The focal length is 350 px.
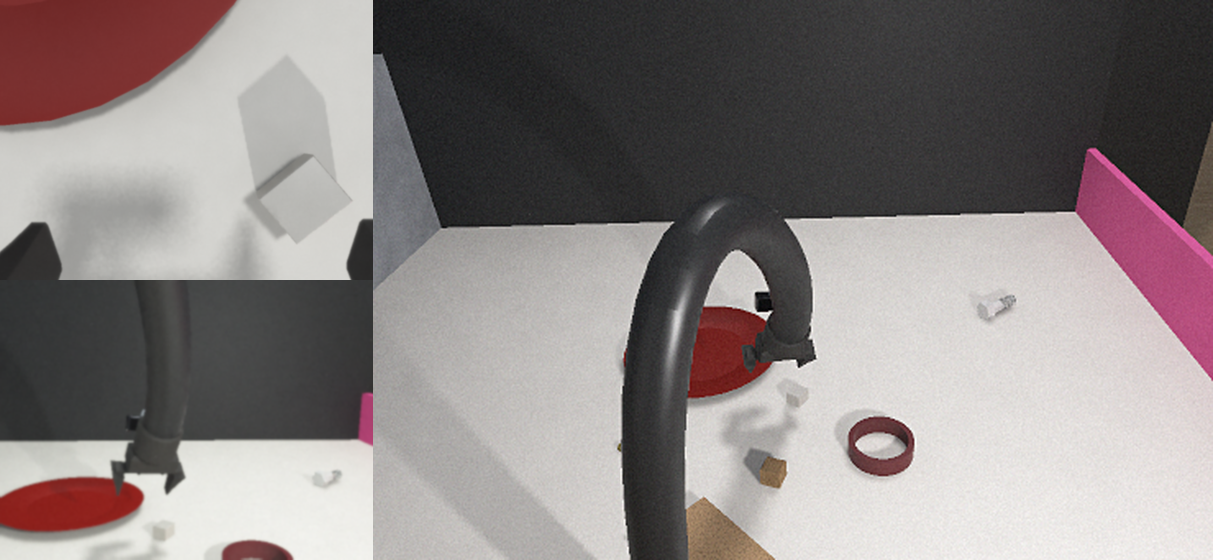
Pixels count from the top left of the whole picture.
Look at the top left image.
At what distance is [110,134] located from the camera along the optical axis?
166 mm

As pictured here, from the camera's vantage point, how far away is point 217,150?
0.159m

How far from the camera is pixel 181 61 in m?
0.162

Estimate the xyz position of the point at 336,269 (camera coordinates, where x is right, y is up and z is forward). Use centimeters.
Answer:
(6.6, -5.7, 15.1)

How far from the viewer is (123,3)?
0.155 m

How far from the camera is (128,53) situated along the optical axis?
15.1 cm

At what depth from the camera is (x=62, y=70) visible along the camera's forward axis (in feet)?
0.514

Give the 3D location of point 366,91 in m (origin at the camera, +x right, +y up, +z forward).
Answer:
(0.077, 0.021, 0.150)

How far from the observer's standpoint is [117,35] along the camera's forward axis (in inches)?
6.05

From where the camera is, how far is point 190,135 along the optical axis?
0.528 ft
